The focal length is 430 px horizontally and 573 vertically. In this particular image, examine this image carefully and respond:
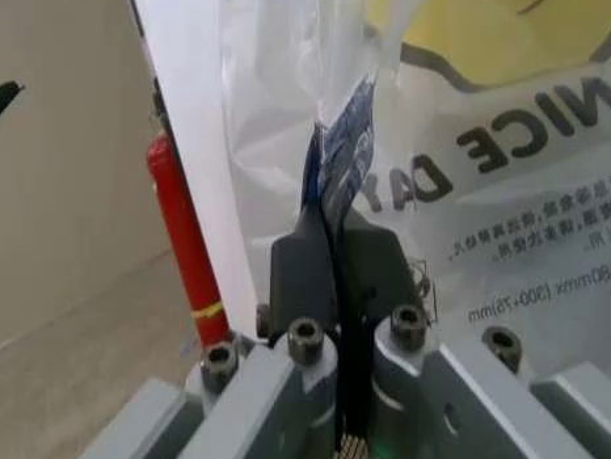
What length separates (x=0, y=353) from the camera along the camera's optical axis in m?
1.79

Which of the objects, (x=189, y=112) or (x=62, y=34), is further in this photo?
(x=62, y=34)

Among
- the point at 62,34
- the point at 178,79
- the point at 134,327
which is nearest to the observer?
the point at 178,79

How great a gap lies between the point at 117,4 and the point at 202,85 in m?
1.62

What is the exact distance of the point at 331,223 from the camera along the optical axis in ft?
0.40

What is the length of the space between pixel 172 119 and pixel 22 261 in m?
1.47

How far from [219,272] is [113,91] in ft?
4.86

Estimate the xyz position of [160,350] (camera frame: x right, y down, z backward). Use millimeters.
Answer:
(-424, 265, -1214)

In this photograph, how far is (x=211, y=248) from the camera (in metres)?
0.93

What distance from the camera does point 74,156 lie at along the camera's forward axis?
1.98 metres

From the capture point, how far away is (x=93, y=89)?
200.4 centimetres

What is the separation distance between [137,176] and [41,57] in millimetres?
596

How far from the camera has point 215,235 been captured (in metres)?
0.89

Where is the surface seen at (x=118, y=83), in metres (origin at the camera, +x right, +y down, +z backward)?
(-0.943, -0.552, -2.059)

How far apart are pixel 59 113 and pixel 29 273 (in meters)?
0.59

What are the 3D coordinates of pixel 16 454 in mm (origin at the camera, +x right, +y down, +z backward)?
(-729, 425, -1021)

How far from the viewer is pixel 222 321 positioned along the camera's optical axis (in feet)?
3.31

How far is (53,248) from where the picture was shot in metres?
1.96

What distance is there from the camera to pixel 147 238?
2187mm

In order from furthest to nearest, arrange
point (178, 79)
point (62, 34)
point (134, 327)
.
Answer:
point (62, 34), point (134, 327), point (178, 79)

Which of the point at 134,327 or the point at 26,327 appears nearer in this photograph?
the point at 134,327

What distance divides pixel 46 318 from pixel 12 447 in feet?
3.42

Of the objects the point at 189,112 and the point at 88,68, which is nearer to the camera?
the point at 189,112
